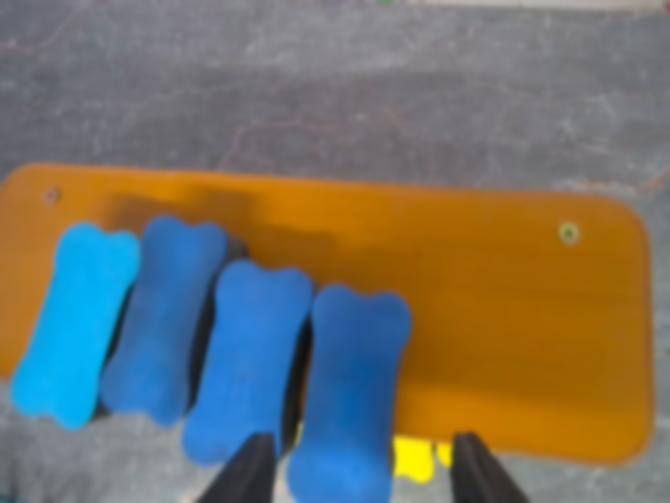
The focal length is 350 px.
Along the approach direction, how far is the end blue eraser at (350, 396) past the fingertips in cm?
about 2.6 cm
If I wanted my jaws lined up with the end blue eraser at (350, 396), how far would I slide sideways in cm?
0.4 cm to the left
